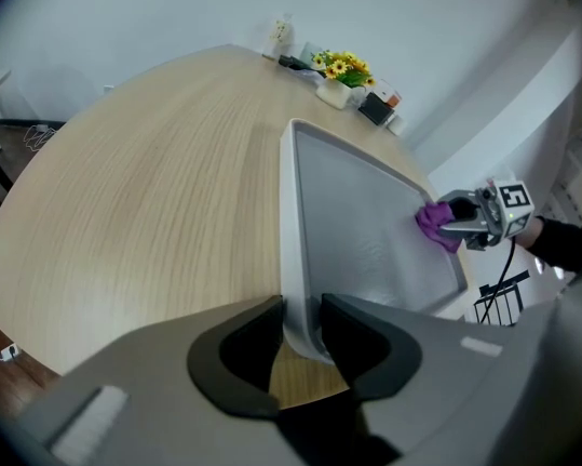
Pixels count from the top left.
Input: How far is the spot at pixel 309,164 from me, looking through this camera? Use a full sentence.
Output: Measured from the camera, the spot at pixel 309,164 is 0.186 metres away.
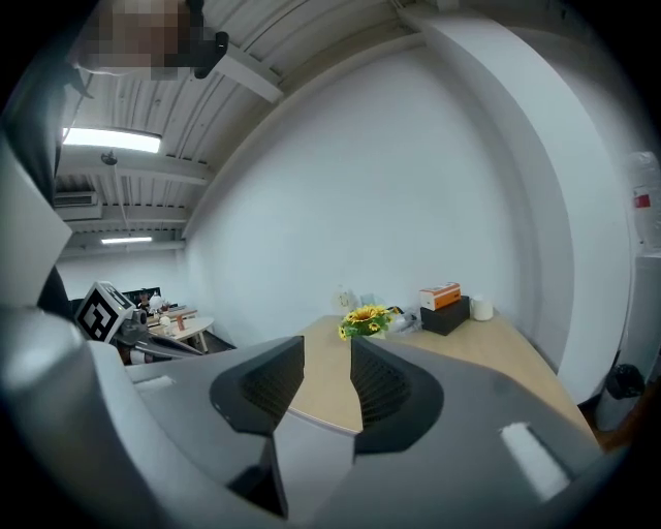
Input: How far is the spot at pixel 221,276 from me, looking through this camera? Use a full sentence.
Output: Measured from the camera, the spot at pixel 221,276 is 1.934 metres away.
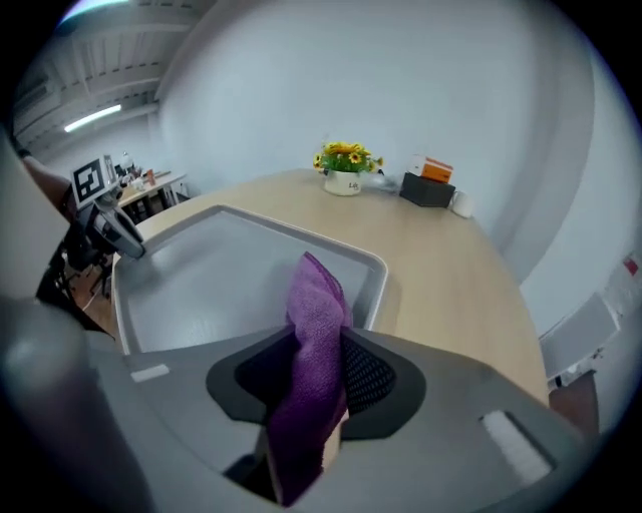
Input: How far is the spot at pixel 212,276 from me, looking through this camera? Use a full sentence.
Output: Measured from the camera, the spot at pixel 212,276 is 0.171 metres away.
